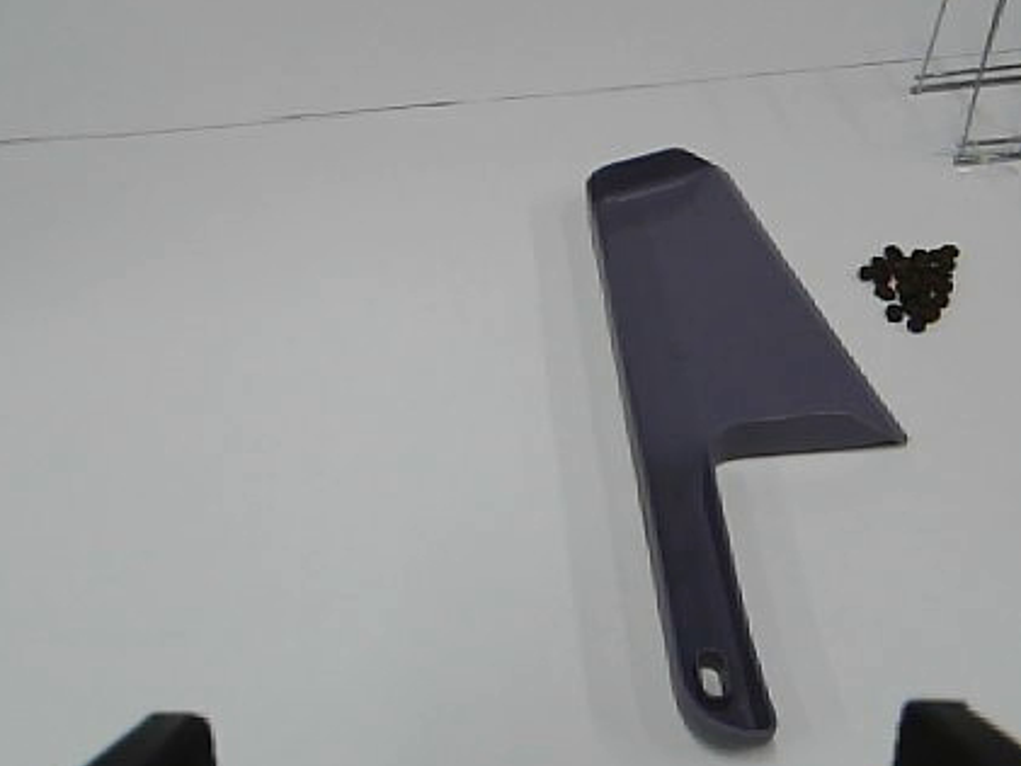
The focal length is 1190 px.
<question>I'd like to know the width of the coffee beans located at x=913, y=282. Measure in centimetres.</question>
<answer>3.6</answer>
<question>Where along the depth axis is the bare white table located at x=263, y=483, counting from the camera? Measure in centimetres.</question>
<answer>49.1</answer>
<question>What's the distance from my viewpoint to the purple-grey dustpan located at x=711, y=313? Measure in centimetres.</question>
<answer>55.1</answer>
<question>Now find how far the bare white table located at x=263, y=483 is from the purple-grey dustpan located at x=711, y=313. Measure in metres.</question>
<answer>0.216</answer>
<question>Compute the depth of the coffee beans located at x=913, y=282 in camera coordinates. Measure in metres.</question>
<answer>0.566</answer>
